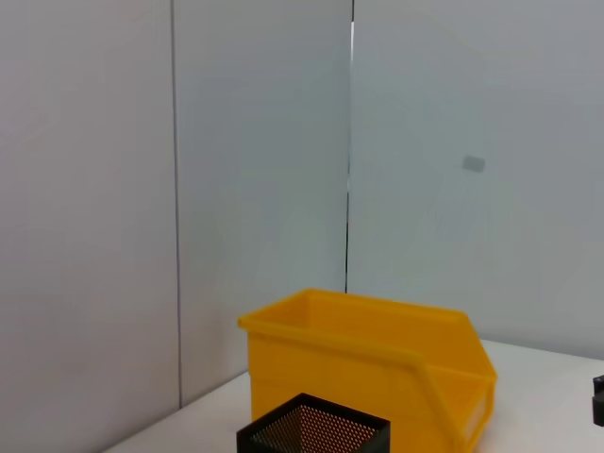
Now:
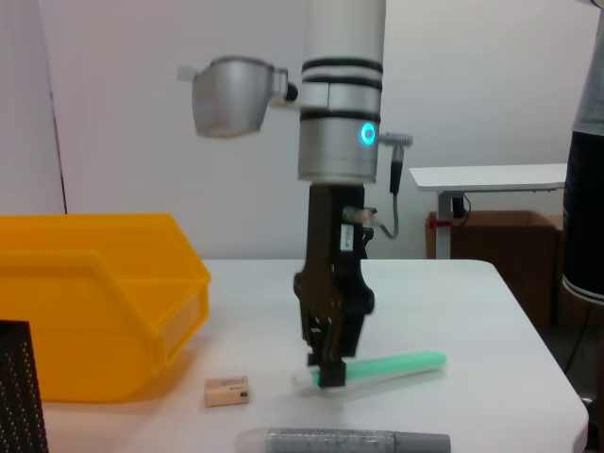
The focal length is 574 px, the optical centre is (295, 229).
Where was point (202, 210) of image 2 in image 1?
[470, 289]
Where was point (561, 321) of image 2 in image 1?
out of view
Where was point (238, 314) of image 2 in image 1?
[512, 410]
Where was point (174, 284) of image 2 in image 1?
[462, 376]
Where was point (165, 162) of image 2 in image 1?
[440, 240]
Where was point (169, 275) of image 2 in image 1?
[458, 366]
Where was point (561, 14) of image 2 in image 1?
out of view
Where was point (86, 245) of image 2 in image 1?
[387, 327]
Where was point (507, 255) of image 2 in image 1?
out of view
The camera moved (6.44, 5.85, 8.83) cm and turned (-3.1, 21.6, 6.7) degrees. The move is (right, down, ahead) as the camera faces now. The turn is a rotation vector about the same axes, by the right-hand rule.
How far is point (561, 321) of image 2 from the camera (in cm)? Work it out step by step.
In image 1: out of view, so can't triangulate
Depth by eye: about 241.5 cm
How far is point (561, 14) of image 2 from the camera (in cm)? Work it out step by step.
In image 1: out of view, so can't triangulate
Depth by eye: about 251.0 cm
